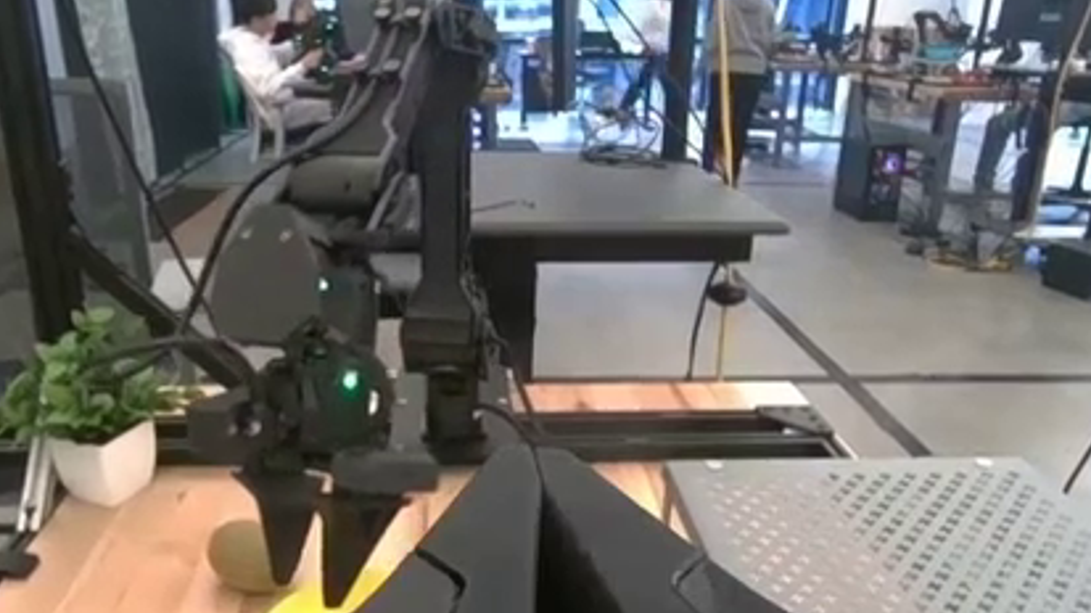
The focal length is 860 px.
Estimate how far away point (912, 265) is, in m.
4.497
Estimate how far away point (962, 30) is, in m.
4.815
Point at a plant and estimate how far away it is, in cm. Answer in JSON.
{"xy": [80, 395], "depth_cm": 72.0}
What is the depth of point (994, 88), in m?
4.331
